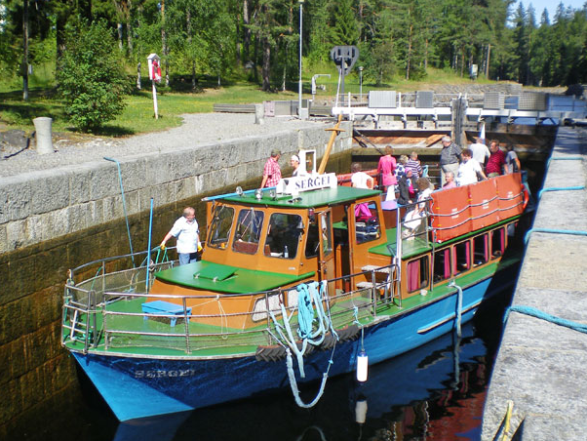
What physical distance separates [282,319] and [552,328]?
5.09 meters

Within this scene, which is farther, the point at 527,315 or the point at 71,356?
the point at 71,356

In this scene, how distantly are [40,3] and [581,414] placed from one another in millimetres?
42736

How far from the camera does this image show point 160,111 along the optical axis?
30.9 meters

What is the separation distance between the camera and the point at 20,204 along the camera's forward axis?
33.0ft

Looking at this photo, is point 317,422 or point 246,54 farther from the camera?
point 246,54

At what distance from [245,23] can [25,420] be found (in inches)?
1884

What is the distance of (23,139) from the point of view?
16.1m

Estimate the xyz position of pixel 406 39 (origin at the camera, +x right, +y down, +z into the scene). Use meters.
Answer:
(12.31, -19.77, 75.78)

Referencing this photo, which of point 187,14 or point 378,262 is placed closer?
point 378,262

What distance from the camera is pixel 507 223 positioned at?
14653 mm

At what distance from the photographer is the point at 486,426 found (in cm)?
432

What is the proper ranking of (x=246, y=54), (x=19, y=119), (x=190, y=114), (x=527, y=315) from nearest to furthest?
1. (x=527, y=315)
2. (x=19, y=119)
3. (x=190, y=114)
4. (x=246, y=54)

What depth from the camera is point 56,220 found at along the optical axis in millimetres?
10953

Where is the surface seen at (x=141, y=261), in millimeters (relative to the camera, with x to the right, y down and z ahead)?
(-2835, 775, 12685)

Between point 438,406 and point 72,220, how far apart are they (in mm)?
6789

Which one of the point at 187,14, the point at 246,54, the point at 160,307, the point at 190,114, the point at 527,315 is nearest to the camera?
the point at 527,315

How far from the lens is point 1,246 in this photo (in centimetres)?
967

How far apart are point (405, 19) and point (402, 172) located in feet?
200

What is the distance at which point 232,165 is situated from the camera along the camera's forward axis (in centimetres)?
1814

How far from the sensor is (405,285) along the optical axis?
11.8m

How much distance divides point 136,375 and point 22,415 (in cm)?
191

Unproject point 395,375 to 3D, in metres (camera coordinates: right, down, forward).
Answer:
(1.79, 2.72, 11.95)
